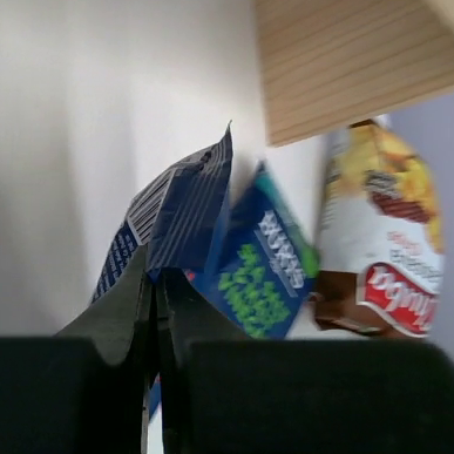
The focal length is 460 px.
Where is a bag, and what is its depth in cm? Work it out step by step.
Position in the image: (379, 236)
Opposite edges: (321, 223), (440, 235)
Size in pixels = √((440 − 321)² + (235 − 223)²) = 120 px
Physical size ≈ 13.1 cm
Depth = focal length × physical size ÷ size in pixels = 460 × 13.1 ÷ 120 = 50.2 cm
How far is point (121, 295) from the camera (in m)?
0.103
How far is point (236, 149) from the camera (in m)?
0.439
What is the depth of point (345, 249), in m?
0.470
